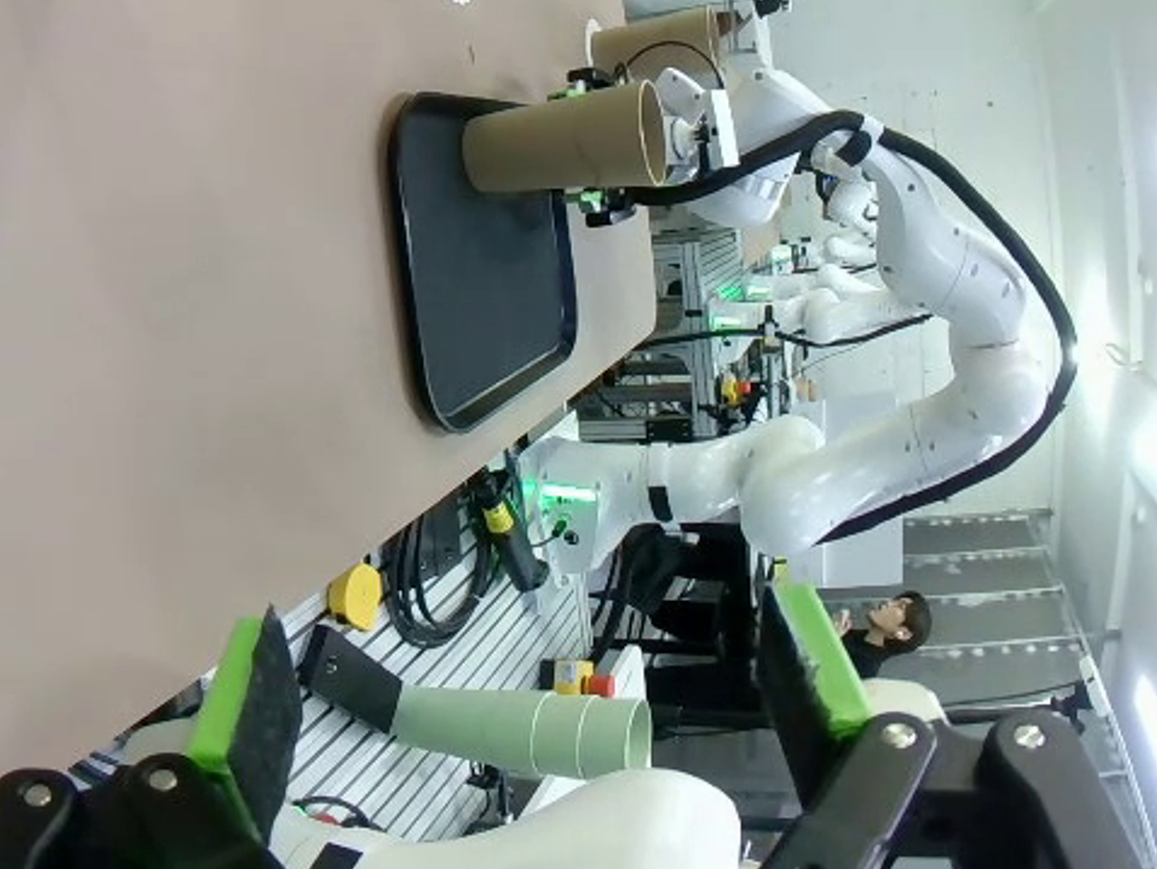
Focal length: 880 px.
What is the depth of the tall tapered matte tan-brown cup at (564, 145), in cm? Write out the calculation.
Actual size ≈ 7.1 cm
Endpoints: (562, 101), (566, 188)
Size in pixels = √((566 - 562)² + (188 - 101)²) = 87 px
Distance from the camera = focal length · actual size / size in pixels = 880 · 7.1 / 87 = 71.8 cm
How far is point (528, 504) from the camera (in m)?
1.121
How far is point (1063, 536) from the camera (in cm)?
507.4
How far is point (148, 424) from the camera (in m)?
0.395
